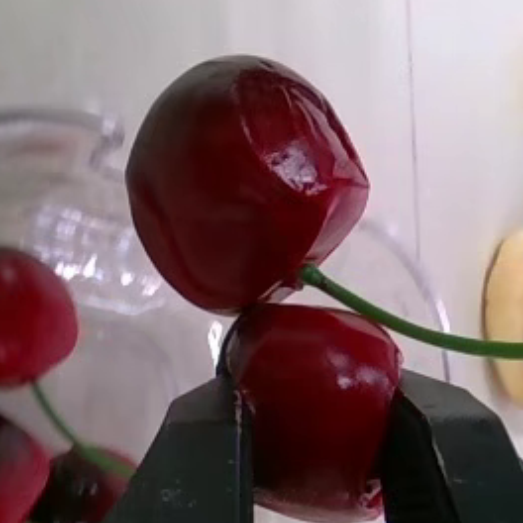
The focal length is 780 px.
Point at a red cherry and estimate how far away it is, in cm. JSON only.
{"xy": [246, 183], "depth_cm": 8.9}
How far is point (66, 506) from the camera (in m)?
0.185
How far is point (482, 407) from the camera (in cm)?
8.4
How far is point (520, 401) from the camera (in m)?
0.377
